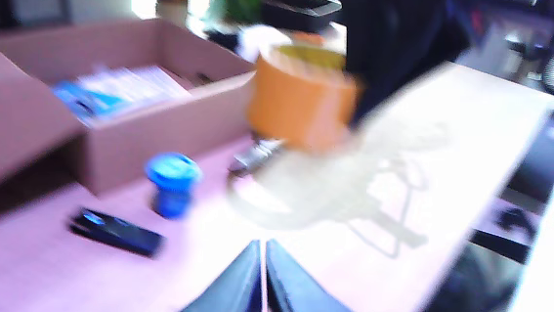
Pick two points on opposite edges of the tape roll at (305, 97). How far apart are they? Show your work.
Actual span ≈ 6.4 cm
Edges: (255, 75), (354, 109)
Span in pixels = √((354 − 255)² + (109 − 75)²) = 105 px
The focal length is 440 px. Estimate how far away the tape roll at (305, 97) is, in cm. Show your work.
Distance = focal length × actual span ÷ span in pixels = 440 × 6.4 ÷ 105 = 26.8 cm
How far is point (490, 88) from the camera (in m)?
0.685
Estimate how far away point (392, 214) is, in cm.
38.9
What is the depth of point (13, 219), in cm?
32.4
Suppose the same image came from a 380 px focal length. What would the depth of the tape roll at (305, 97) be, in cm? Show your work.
Distance = focal length × actual span ÷ span in pixels = 380 × 6.4 ÷ 105 = 23.2 cm
